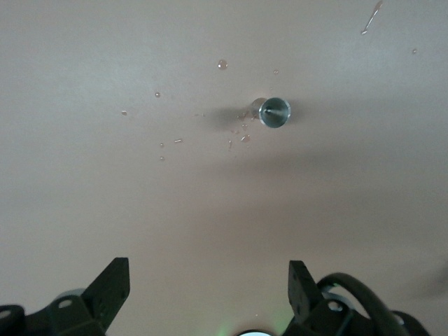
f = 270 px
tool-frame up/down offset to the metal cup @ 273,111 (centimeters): 13 up
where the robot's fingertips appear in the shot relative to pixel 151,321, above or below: above
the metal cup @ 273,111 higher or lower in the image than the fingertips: higher
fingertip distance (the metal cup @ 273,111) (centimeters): 32
